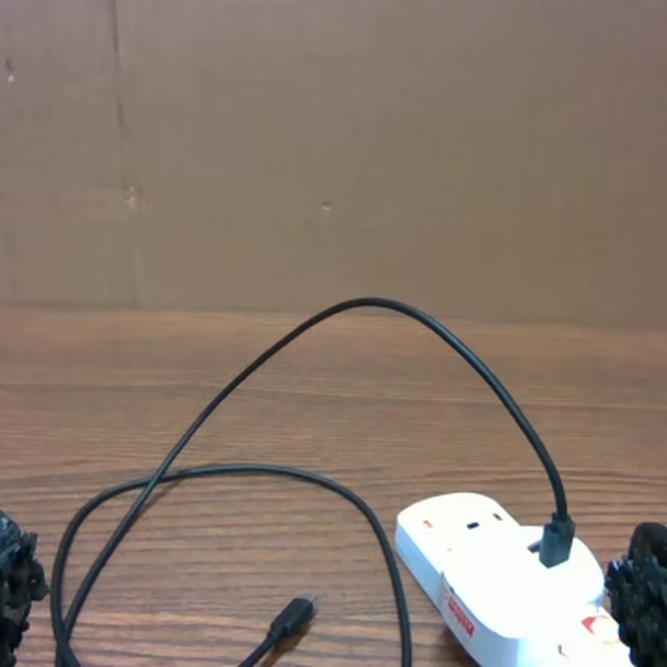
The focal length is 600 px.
axial distance tip to the socket strip at (508,584) - 0.114 metres.
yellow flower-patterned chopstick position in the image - Yellow flower-patterned chopstick not visible.
